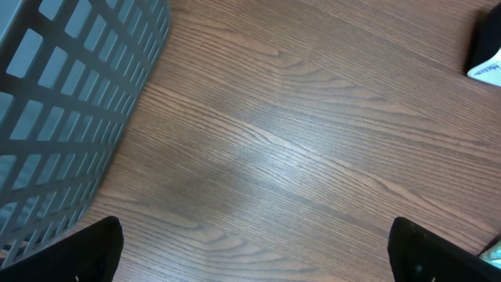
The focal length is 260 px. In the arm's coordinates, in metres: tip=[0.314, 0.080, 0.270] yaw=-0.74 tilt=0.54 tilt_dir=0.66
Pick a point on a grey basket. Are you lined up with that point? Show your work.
Grey basket: at (82, 45)
Going straight down, the gripper lands at: (231, 179)
Gap right in the image ≈ -0.111 m
Gap up in the image ≈ 0.106 m
Image right, in the arm's axes = (cos(yaw), sin(yaw)) = (cos(-0.74), sin(-0.74)) = (0.738, -0.674)
Image up, in the arm's axes = (-sin(yaw), cos(yaw)) = (0.674, 0.738)
Move = gap right × image right + gap up × image up = -0.111 × (0.738, -0.674) + 0.106 × (0.674, 0.738) = (-0.010, 0.153) m
New position = tip + move = (0.314, 0.080) + (-0.010, 0.153) = (0.304, 0.233) m
Length of the move = √((-0.010)² + 0.153²) = 0.153 m
Lined up (within 0.02 m)? 0.153 ≥ 0.02, so no
